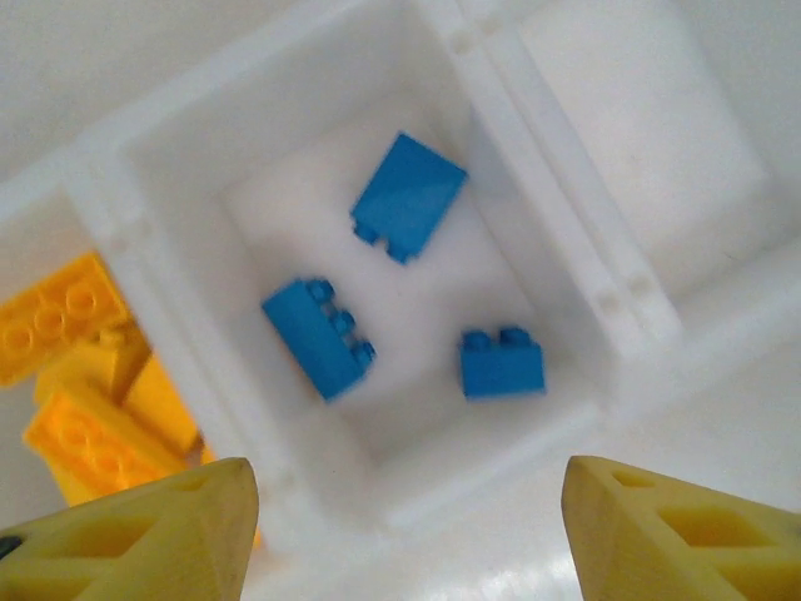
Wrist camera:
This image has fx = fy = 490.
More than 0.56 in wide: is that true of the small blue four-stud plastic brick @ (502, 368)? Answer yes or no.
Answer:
Yes
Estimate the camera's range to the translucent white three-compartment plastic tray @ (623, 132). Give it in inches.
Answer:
8.5 in
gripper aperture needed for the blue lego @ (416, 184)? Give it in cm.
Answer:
3.0 cm
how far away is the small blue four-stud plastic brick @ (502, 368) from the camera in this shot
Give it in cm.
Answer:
18.9 cm
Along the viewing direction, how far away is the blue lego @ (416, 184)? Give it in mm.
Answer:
187 mm
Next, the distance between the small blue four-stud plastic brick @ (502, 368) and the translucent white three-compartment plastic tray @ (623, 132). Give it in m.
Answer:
0.120 m
